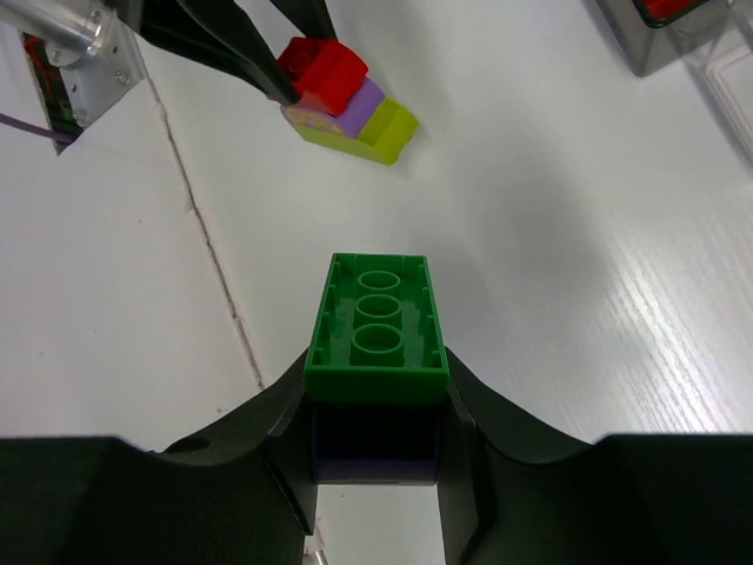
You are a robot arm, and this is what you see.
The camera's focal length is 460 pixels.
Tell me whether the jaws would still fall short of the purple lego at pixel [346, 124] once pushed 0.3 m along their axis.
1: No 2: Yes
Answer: 1: No
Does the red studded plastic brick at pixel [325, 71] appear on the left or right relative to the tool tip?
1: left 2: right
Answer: 1: left
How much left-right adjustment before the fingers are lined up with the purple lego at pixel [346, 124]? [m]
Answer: 0.016 m to the left
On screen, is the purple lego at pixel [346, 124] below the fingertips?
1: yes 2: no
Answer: 2: no
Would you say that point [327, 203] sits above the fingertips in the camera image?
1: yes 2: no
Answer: 1: yes
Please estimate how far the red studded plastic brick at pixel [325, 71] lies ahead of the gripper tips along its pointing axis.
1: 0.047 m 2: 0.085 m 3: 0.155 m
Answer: 3: 0.155 m
